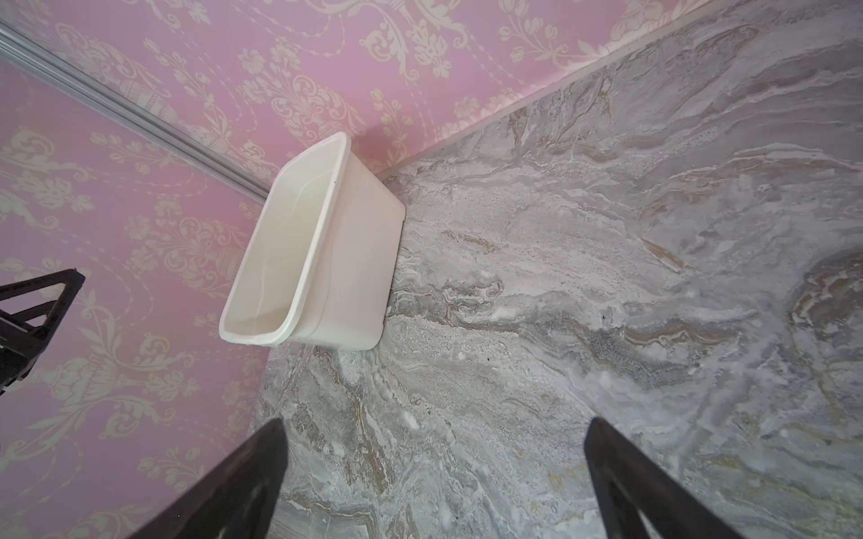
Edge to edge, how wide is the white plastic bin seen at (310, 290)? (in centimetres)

About 27.1 centimetres.

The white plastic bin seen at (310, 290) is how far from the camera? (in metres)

0.408 metres, roughly.

